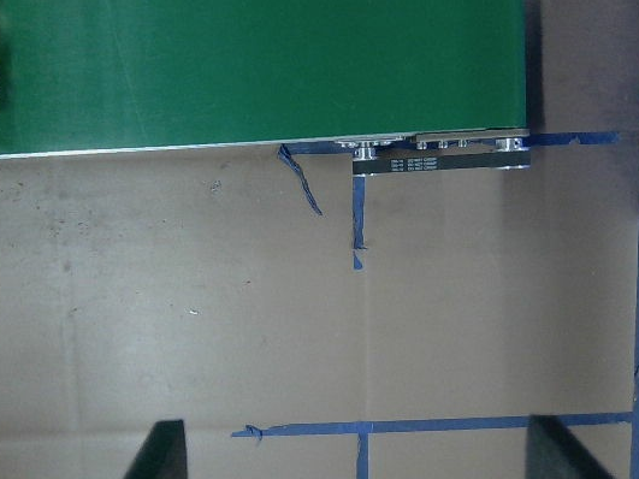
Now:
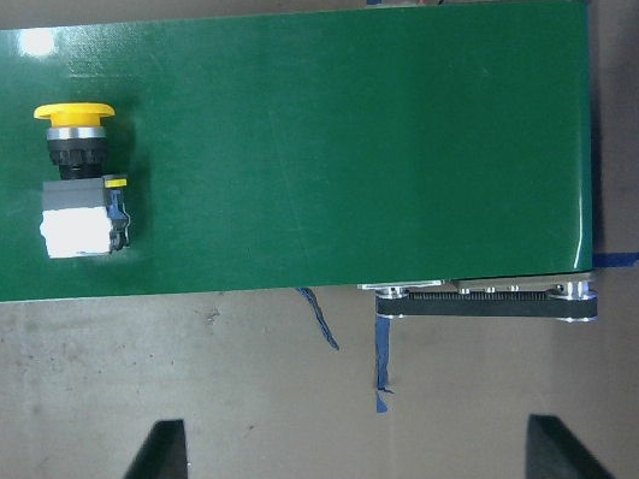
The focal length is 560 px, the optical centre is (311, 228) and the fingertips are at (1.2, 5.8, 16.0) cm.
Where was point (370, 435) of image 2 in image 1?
[348, 289]
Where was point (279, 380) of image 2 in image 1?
[272, 241]
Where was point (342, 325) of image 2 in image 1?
[324, 194]
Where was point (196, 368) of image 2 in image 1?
[202, 232]
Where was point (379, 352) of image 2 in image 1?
[356, 217]
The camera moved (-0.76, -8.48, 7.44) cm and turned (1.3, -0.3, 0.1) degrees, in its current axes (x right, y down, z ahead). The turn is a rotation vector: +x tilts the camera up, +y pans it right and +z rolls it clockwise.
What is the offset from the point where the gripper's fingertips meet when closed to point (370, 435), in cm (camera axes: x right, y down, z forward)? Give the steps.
Match in image 1: (348, 289)
Lens distortion: small
Without the rotation = (348, 289) rotated by (-1.3, 0.3, -0.1) degrees = (351, 302)
Parallax in y = 302 − 435 = -133 px
Pixels from centre = 302 − 228 = 74 px
Depth = (focal length × move down − pixels from centre × move ahead) / parallax = (560 × (-8.48) − 74 × 7.44) / (-133) = (-4748.8 − 550.56) / (-133) = -5299.36 / (-133) = 39.8 cm
Right of the camera = (x − centre x) × depth / focal length = (370 − 311) × 39.8 / 560 = 4.2 cm
Down from the camera = (y − centre y) × depth / focal length = (435 − 228) × 39.8 / 560 = 14.7 cm
From the fingertips = (right, down, depth) − fingertips = (4.2, 14.7, 39.8) − (1.2, 5.8, 16.0) = (3.0, 8.9, 23.8) cm
Would closing now pinch that exact spot? no
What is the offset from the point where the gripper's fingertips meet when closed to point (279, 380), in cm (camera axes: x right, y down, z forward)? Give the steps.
Match in image 1: (272, 241)
Lens distortion: small
Without the rotation = (272, 241) rotated by (-1.3, 0.3, -0.1) degrees = (275, 254)
Parallax in y = 254 − 380 = -126 px
Pixels from centre = 254 − 228 = 26 px
Depth = (focal length × move down − pixels from centre × move ahead) / parallax = (560 × (-8.48) − 26 × 7.44) / (-126) = (-4748.8 − 193.44) / (-126) = -4942.24 / (-126) = 39.2 cm
Right of the camera = (x − centre x) × depth / focal length = (279 − 311) × 39.2 / 560 = -2.2 cm
Down from the camera = (y − centre y) × depth / focal length = (380 − 228) × 39.2 / 560 = 10.6 cm
From the fingertips = (right, down, depth) − fingertips = (-2.2, 10.6, 39.2) − (1.2, 5.8, 16.0) = (-3.4, 4.8, 23.2) cm
Would closing now pinch that exact spot? no
